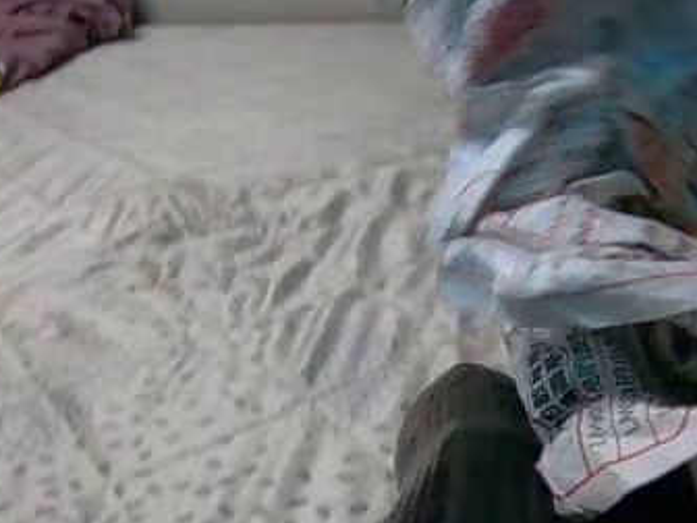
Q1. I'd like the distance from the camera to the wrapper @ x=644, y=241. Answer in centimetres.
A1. 7 cm or so.

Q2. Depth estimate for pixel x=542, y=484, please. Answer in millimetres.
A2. Roughly 64 mm.

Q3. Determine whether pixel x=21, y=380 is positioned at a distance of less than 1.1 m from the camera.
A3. Yes

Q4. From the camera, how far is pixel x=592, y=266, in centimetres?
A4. I'd estimate 7 cm.

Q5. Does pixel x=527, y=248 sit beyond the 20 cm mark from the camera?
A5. No

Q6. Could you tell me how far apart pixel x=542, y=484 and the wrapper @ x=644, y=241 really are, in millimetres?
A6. ~24 mm

